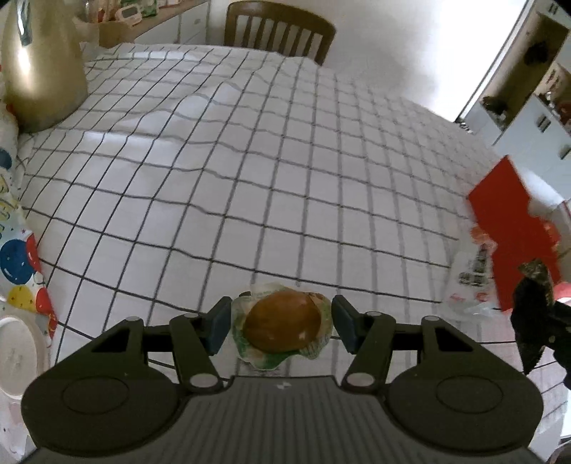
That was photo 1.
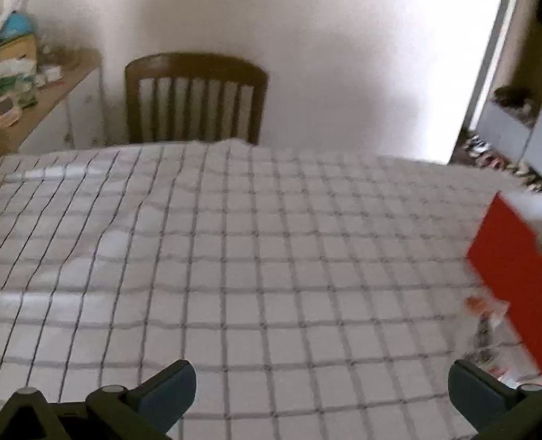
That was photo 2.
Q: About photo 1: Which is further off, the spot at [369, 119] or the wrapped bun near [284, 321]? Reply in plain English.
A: The spot at [369, 119] is the more distant one.
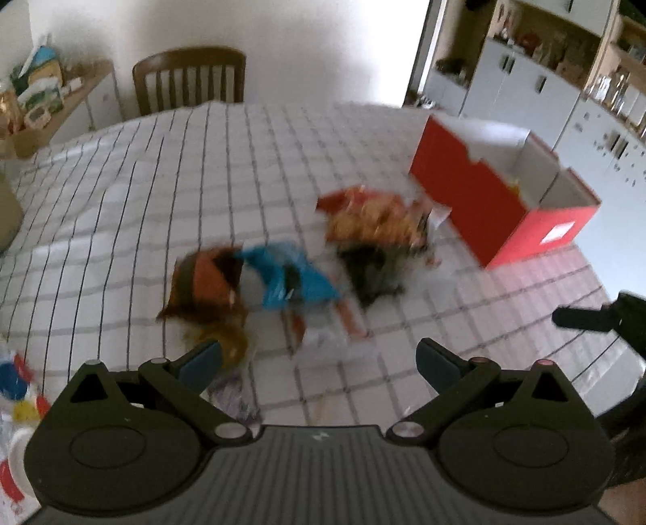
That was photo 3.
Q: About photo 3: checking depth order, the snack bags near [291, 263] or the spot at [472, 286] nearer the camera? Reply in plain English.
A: The snack bags near [291, 263] is in front.
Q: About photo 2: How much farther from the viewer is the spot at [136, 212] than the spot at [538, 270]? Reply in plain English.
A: Estimated 13.7 cm.
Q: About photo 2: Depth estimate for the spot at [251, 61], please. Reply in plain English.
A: 120.2 cm from the camera.
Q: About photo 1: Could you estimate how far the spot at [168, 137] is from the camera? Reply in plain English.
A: It's about 29.1 cm away.
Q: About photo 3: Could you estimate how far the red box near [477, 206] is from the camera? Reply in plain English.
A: 34.3 cm.
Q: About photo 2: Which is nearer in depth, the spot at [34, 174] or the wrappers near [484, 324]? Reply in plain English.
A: Going with the wrappers near [484, 324].
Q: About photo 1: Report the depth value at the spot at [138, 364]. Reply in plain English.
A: The depth is 6.1 cm.
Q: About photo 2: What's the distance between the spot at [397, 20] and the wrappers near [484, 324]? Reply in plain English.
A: roughly 113.5 cm
